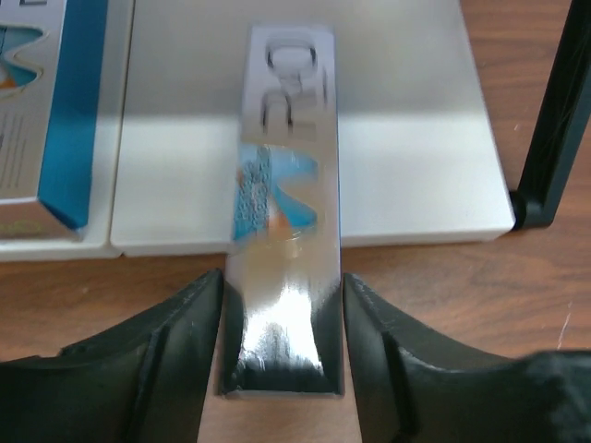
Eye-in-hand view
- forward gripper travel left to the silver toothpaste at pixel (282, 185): 3.2 cm
